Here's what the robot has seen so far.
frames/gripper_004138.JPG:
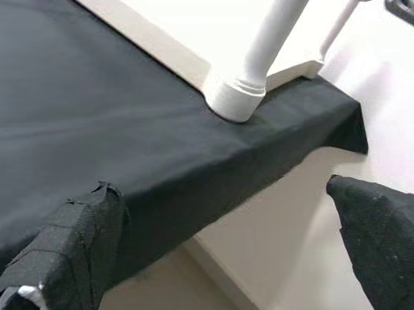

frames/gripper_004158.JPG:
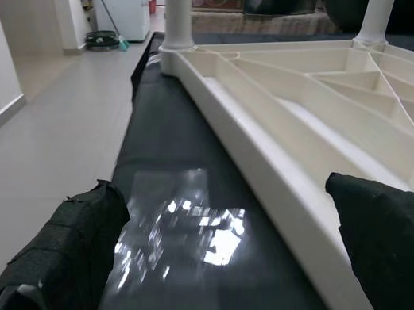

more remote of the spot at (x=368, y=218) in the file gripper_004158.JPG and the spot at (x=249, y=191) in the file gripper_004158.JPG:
spot at (x=249, y=191) in the file gripper_004158.JPG
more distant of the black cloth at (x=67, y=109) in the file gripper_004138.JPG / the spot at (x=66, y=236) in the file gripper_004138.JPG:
black cloth at (x=67, y=109) in the file gripper_004138.JPG
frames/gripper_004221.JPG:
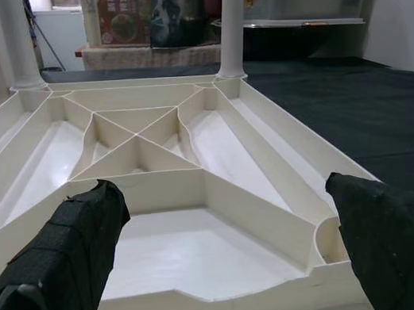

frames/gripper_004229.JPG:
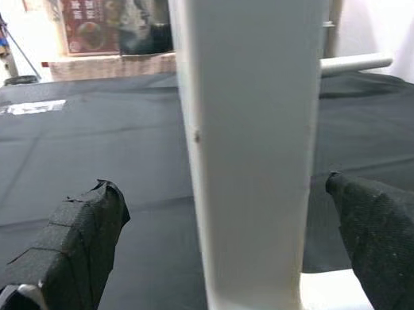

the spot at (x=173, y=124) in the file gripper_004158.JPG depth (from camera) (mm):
310
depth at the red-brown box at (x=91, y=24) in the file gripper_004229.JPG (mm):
1052
